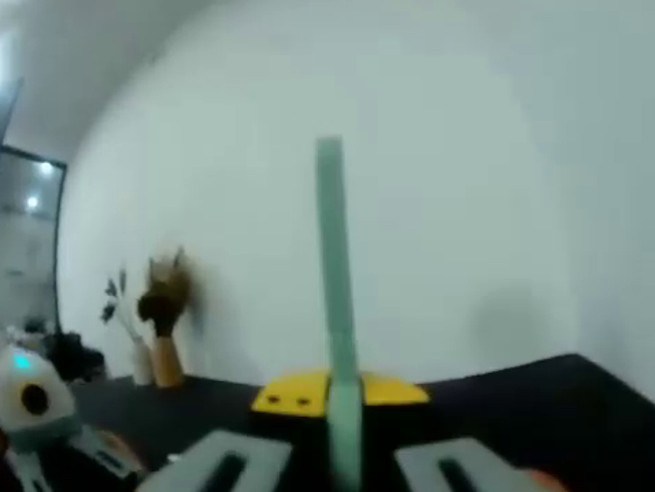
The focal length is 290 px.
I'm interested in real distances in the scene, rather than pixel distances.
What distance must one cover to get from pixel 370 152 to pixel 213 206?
0.46 m

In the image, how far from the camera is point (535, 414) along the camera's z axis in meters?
0.24

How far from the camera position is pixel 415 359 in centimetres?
50.7

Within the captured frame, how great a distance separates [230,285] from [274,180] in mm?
290

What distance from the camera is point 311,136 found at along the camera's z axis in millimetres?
642

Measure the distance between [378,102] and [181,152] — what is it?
2.240 feet

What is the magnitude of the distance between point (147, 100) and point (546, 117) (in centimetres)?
156.0

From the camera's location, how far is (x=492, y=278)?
0.46 m

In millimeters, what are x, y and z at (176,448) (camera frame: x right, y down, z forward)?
(-224, 295, 297)

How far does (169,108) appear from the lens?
3.132ft

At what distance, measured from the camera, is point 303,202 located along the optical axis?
635mm

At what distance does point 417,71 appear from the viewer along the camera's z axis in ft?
1.78

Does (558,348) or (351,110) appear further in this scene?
(351,110)

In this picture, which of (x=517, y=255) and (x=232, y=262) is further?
(x=232, y=262)

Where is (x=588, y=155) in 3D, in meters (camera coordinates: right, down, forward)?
(0.517, -0.174, 0.374)

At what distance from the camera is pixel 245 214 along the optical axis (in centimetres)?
70.4

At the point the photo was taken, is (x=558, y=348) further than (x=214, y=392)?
No

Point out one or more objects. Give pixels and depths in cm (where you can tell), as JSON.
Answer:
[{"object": "white wall", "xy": [472, 202], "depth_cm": 48.5}, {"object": "broom handle", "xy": [335, 300]}]
